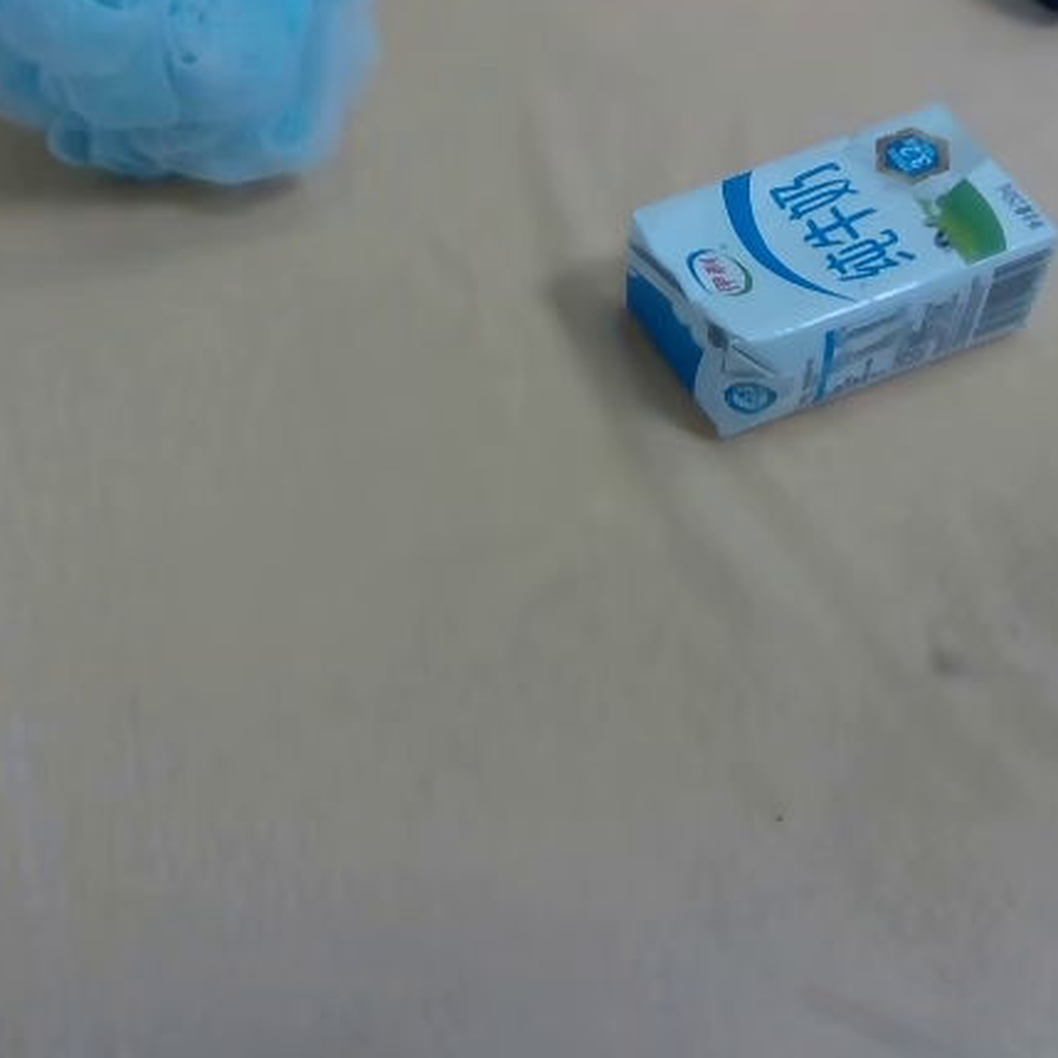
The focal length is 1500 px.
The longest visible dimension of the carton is 11.4 cm.
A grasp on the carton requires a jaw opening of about 7.2 cm.
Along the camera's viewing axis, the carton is 43.0 cm out.
